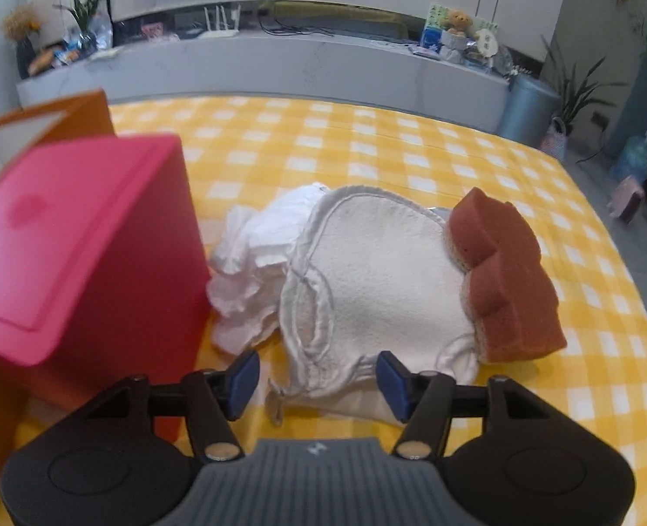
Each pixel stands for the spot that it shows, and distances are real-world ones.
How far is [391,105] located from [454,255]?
151.7 cm

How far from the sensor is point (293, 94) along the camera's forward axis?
1475 mm

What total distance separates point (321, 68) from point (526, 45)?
3.885ft

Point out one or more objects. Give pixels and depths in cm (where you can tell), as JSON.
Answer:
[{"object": "crumpled white tissue", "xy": [254, 265], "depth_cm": 16.5}, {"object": "brown sponge", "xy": [503, 277], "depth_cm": 17.0}, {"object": "white cloth", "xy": [380, 291]}, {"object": "red box", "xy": [76, 251], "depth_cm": 8.4}, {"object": "yellow checked tablecloth", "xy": [367, 147], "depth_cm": 36.3}]

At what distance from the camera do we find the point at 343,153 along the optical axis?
1.146 ft

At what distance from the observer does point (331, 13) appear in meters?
1.342

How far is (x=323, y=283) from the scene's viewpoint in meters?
0.161

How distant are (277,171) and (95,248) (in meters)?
0.245

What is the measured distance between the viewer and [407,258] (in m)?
0.191

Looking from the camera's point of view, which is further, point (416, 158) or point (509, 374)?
point (416, 158)

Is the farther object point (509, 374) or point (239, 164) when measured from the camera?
point (239, 164)

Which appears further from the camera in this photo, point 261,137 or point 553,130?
point 553,130

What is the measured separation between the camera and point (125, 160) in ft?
0.388

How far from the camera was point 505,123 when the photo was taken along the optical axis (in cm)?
131.5

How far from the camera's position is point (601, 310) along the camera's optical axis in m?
0.237

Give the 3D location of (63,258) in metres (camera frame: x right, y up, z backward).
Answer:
(-0.084, 0.003, -0.082)

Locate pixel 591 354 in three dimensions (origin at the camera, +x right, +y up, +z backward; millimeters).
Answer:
(234, -76, -204)
